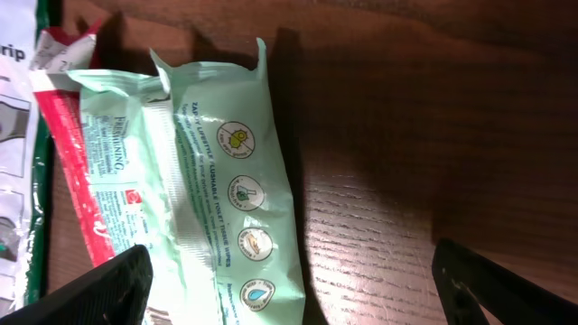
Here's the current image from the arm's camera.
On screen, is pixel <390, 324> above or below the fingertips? Pixel <390, 324> appears below the fingertips in the 2D image.
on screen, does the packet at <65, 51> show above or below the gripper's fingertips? The packet at <65, 51> appears above the gripper's fingertips in the picture.
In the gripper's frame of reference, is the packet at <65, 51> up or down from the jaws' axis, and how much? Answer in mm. In end-effector coordinates, the vertical delta from the gripper's pointing axis to the packet at <65, 51> is 63 mm up.
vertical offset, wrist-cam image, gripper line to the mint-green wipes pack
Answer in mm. In the wrist camera image, the vertical offset of the mint-green wipes pack from the gripper's pointing line is 23 mm up.
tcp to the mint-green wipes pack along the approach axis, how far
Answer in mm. For the fingertips to be even with the mint-green wipes pack, the arm must advance 14 mm.
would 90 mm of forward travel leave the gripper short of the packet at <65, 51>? No
